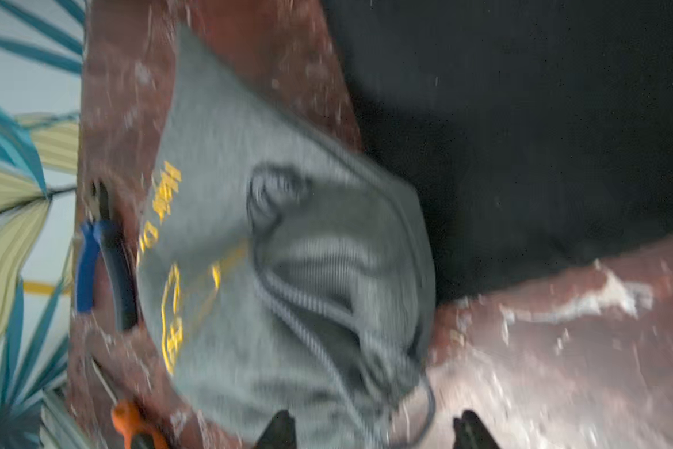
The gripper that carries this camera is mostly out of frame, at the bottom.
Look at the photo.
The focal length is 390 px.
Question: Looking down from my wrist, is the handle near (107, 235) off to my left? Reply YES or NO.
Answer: YES

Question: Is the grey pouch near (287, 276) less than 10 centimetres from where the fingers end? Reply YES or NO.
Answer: YES

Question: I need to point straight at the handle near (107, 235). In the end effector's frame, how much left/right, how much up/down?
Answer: left by 27.6 centimetres / down by 11.3 centimetres

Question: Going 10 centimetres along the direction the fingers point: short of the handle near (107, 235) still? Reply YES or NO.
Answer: YES

